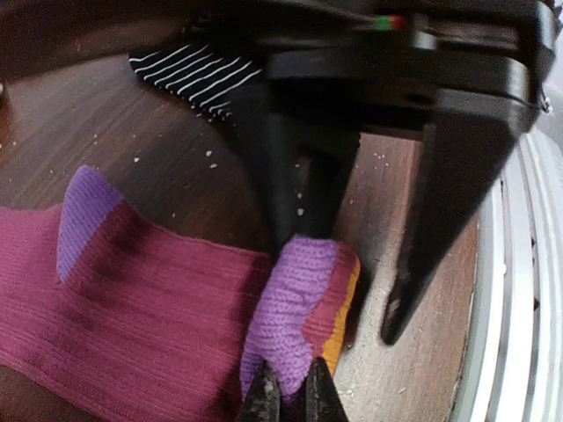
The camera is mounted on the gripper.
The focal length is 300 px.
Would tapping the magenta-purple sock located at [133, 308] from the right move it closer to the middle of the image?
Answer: no
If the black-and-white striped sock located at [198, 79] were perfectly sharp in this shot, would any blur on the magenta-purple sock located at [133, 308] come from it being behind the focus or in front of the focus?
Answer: in front of the focus
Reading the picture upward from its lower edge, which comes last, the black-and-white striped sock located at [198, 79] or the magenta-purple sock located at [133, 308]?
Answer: the black-and-white striped sock
